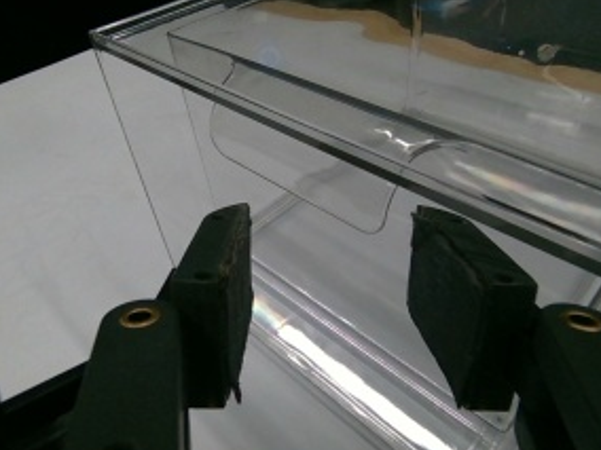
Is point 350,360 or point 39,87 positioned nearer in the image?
point 350,360

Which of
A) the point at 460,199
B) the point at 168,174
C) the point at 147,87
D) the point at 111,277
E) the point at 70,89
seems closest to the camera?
the point at 460,199

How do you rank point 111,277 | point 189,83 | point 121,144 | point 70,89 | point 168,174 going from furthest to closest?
point 70,89 → point 121,144 → point 111,277 → point 168,174 → point 189,83

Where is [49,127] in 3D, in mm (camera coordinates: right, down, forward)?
(-183, -71, 332)

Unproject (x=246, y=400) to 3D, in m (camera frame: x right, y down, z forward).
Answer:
(-0.020, 0.066, 0.171)

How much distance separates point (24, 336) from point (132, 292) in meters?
0.048

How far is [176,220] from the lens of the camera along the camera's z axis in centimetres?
18.8

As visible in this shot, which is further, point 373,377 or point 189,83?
point 373,377

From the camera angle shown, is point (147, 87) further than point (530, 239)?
Yes

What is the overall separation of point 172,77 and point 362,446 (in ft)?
0.432

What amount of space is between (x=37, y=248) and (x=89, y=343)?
7.7cm

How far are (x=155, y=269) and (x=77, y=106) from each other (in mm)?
201

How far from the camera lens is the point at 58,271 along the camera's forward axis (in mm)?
225

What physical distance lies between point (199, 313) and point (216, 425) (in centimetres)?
10.8

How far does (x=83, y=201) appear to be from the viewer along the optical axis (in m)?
0.265

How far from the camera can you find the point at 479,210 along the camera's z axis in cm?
6.2

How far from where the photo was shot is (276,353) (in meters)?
0.184

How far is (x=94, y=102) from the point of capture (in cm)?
35.7

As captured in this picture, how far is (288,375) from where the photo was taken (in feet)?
0.581

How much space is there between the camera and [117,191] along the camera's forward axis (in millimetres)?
270

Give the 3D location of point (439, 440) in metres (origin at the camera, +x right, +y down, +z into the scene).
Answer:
(0.047, 0.073, 0.155)

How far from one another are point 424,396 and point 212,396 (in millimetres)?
111

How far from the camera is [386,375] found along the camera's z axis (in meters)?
0.174
